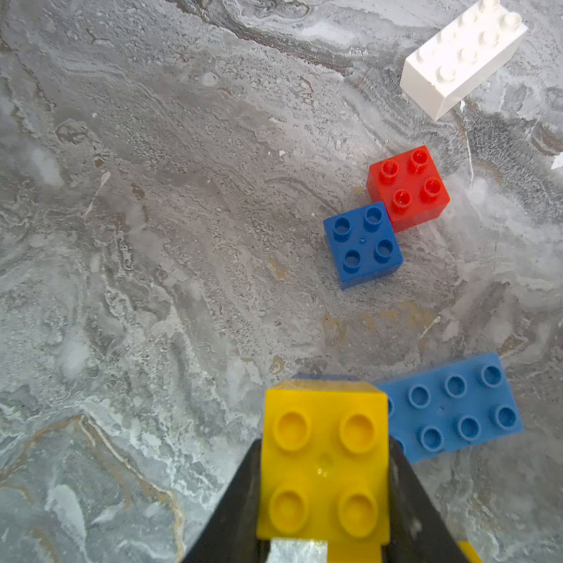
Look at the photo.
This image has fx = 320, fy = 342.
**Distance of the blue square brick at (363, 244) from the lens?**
156 millimetres

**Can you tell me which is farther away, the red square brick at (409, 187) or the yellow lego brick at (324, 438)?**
the red square brick

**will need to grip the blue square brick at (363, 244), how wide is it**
32 millimetres

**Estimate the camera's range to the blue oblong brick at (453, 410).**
139 millimetres

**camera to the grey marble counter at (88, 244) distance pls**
182 millimetres

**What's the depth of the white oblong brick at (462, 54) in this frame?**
171 millimetres

